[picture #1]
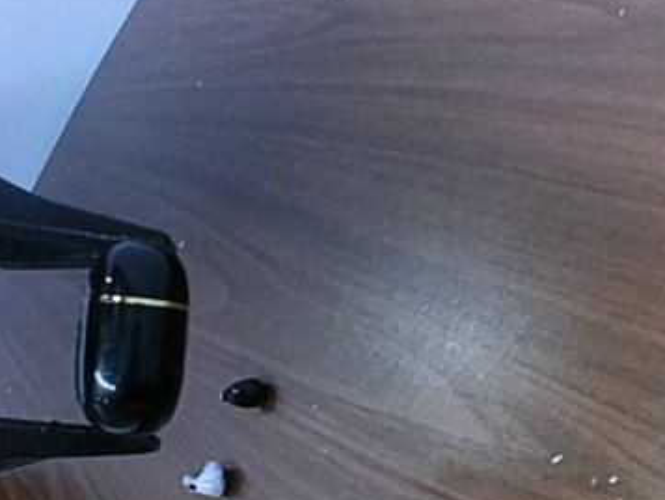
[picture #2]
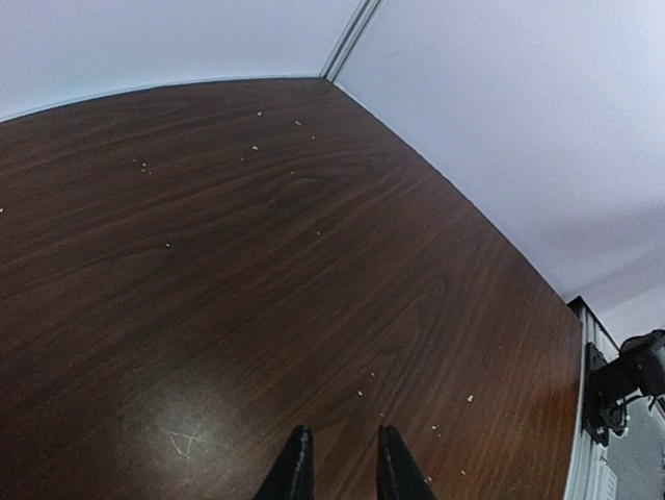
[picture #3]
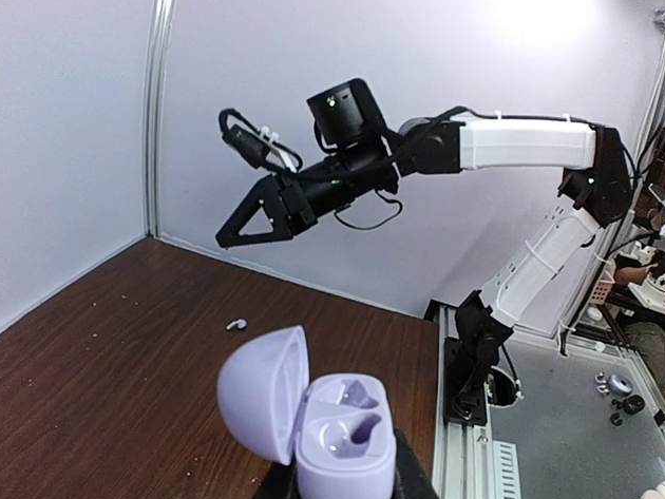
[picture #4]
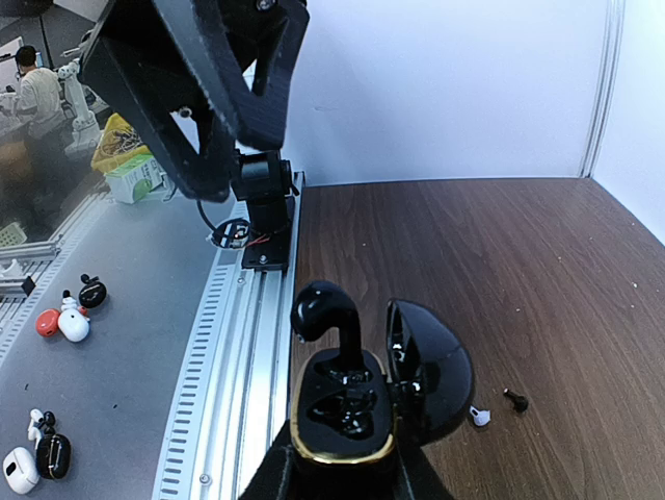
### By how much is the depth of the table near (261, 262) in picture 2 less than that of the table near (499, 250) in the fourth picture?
21.8cm

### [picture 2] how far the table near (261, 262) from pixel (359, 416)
approximately 15.0cm

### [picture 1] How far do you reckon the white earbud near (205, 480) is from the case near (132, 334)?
approximately 19.1cm

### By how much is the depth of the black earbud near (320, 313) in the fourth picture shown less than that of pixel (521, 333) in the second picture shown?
33.7cm

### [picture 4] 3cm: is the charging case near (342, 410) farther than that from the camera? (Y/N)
Y

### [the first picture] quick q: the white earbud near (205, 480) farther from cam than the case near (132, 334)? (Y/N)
Y

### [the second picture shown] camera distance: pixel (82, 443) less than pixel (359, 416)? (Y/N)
Y

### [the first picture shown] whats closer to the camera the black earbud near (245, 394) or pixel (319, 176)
the black earbud near (245, 394)

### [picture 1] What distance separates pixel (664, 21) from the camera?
approximately 23.8cm

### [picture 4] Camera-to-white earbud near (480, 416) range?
approximately 29.3cm

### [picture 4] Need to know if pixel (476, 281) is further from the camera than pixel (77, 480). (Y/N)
Y

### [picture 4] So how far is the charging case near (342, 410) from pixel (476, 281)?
approximately 42.9cm

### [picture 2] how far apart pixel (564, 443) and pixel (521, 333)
approximately 15.9cm

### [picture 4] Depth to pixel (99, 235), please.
approximately 60.8cm

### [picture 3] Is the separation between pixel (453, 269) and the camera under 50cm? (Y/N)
N

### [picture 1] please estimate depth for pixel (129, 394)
approximately 12.1cm

